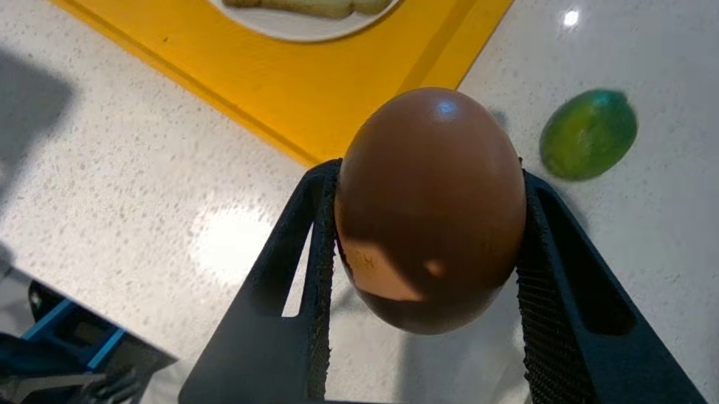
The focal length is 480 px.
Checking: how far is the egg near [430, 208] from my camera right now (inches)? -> Approx. 3.6 inches.
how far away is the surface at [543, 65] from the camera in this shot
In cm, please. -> Approx. 40.7 centimetres.
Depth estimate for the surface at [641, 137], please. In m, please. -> Approx. 0.423 metres.
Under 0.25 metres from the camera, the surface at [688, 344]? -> No.
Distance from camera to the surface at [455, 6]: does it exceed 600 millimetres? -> No.
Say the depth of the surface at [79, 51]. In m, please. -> Approx. 0.390 metres.
